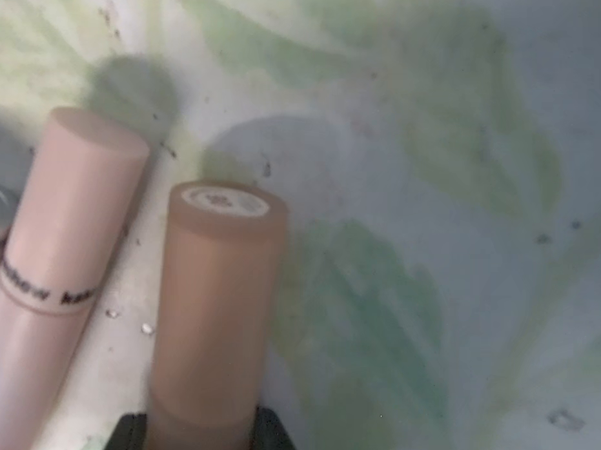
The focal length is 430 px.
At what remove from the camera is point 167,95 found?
0.253ft

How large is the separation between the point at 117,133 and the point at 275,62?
31mm

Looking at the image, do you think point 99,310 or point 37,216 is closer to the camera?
point 37,216

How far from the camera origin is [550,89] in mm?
84

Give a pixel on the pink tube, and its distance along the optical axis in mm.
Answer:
[57,289], 72 mm

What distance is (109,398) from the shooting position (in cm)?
9.7

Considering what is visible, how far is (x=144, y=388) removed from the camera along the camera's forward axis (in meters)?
0.10

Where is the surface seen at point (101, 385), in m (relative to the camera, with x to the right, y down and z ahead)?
(-0.046, 0.035, 0.096)

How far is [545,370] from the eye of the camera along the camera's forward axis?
0.330 feet

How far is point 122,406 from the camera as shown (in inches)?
3.86

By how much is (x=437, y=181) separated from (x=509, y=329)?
1.21 inches

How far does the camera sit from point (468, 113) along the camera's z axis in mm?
84

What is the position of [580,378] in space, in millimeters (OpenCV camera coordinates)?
(50, 26, 102)

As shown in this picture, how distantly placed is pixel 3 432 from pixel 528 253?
4.12 inches

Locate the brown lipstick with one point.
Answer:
[213,303]

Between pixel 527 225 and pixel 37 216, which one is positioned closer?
pixel 37 216

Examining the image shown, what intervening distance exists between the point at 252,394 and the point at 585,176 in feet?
0.22

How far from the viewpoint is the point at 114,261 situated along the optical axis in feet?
0.28
